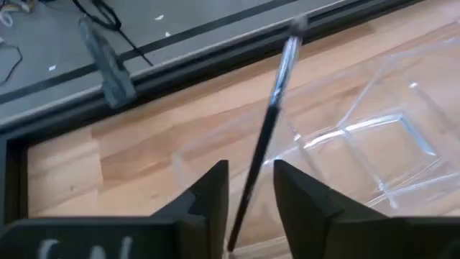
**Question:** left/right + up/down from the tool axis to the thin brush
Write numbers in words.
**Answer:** Five centimetres to the right / seven centimetres up.

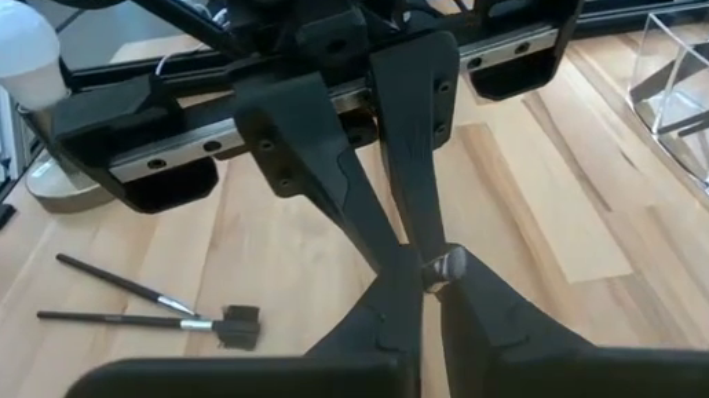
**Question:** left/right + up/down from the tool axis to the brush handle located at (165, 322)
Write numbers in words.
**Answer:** Fourteen centimetres to the left / twelve centimetres down.

